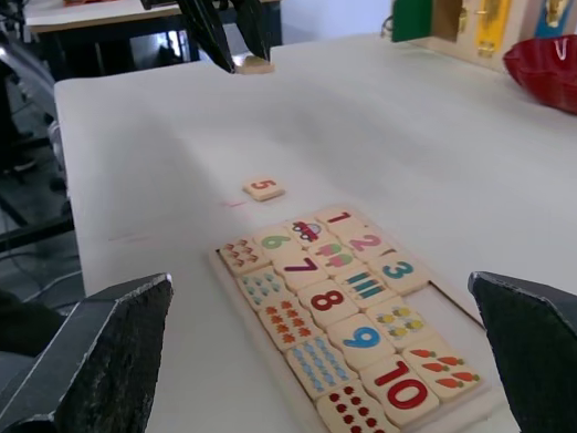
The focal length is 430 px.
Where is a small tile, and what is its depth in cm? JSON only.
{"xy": [406, 400], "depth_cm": 21.5}
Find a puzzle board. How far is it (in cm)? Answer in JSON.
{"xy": [376, 351], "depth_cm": 24.0}
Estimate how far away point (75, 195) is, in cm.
42.1
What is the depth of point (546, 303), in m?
0.074
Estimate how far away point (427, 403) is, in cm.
21.3
